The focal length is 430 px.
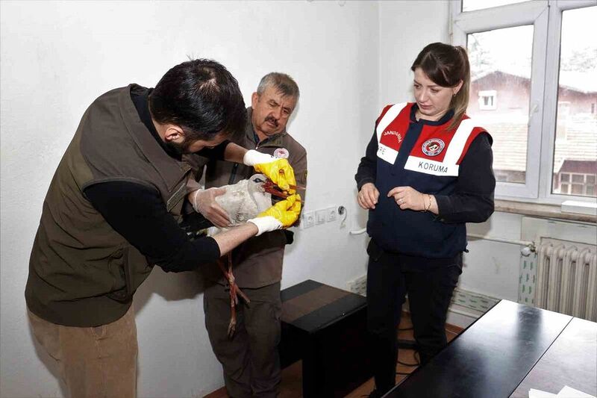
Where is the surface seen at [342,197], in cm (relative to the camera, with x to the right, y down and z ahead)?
(29, -1, 284)

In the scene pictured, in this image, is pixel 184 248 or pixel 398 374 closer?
pixel 184 248

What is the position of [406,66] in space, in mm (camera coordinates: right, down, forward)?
(719, -886, 2867)

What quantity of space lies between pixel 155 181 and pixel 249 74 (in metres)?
1.17

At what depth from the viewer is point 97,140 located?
107 centimetres

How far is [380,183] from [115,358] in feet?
3.78

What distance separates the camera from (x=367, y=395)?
7.14ft

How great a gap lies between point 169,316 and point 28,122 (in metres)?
1.00

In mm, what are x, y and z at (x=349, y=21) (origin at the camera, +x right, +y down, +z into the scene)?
(321, -1115, 2699)

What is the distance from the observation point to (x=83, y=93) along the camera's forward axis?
5.20 ft

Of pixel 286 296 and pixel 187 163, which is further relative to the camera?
pixel 286 296

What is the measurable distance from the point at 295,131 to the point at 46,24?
4.23 feet

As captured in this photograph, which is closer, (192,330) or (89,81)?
(89,81)

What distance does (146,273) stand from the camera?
1.27 meters

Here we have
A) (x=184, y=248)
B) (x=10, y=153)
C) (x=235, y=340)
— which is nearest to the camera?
(x=184, y=248)

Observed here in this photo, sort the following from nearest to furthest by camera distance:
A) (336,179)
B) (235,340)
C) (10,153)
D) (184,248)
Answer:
(184,248) → (10,153) → (235,340) → (336,179)

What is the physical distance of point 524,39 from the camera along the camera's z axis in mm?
2463

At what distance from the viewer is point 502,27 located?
252 centimetres

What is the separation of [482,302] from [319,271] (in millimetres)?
1050

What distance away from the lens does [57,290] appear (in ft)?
3.92

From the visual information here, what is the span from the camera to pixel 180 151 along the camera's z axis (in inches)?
46.1

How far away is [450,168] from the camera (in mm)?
1613

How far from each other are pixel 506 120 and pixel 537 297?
1.05 meters
